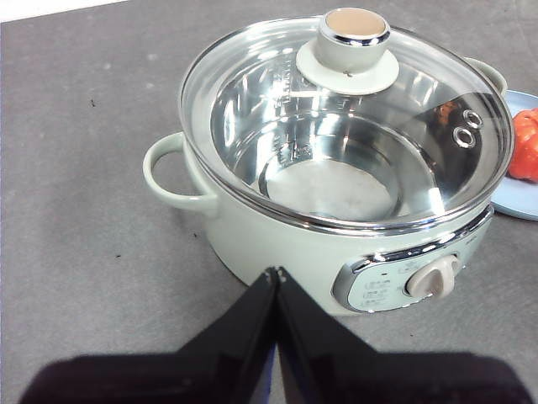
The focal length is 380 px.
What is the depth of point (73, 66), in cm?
55.0
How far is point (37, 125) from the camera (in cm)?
47.3
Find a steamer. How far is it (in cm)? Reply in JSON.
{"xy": [278, 244], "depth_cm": 24.5}
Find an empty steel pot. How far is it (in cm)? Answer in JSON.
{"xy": [327, 181], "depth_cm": 37.3}
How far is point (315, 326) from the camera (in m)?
0.089
